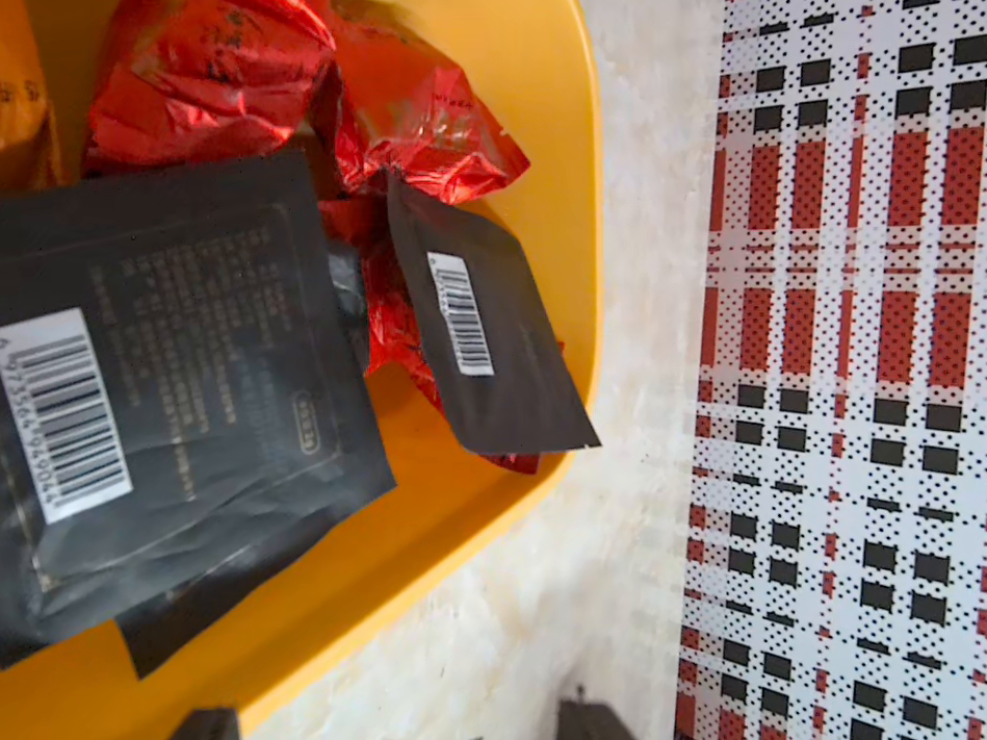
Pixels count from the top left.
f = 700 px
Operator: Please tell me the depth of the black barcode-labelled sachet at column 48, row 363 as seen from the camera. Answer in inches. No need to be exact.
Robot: Approximately 5 inches
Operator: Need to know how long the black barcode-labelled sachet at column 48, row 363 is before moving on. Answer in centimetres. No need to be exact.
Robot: Approximately 4 centimetres
